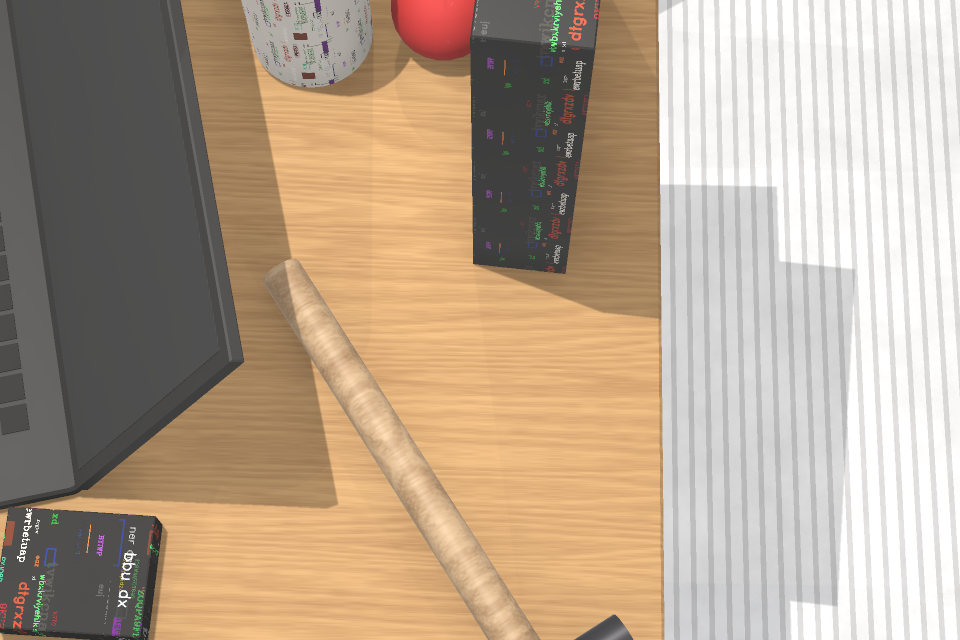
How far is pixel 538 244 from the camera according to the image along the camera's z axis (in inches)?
40.94

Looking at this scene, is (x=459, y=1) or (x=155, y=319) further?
(x=459, y=1)

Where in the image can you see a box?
(78,574)

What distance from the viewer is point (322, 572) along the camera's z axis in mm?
1027

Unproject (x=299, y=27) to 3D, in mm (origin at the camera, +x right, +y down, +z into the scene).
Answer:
(-105, -171, 1040)

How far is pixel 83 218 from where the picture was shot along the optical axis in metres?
1.021

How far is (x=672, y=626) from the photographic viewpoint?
5.420 ft

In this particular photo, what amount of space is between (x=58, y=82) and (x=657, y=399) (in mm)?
402

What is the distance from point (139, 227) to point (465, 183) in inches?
9.05

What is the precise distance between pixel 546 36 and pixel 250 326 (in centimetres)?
34.7

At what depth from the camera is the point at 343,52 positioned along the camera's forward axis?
1087mm

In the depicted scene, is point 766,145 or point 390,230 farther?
point 766,145

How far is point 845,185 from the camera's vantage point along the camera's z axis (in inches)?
70.46

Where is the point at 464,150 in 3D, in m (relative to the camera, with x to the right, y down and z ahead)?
(-0.010, -0.106, 1.109)

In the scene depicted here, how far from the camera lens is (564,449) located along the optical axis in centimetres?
104.9

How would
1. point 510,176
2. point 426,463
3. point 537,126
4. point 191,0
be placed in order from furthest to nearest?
point 191,0
point 426,463
point 510,176
point 537,126

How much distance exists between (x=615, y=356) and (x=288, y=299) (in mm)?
198

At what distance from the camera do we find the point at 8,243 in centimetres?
107.7
